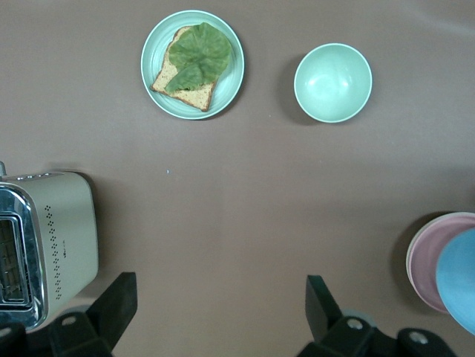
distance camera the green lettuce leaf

0.532 m.

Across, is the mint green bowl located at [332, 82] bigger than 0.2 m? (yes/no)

No.

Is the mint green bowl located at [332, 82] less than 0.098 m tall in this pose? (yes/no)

Yes.

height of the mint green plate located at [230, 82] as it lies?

0.017 m.

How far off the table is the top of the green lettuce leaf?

0.038 m.

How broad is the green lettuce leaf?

0.111 m.

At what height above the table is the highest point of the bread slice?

0.024 m.

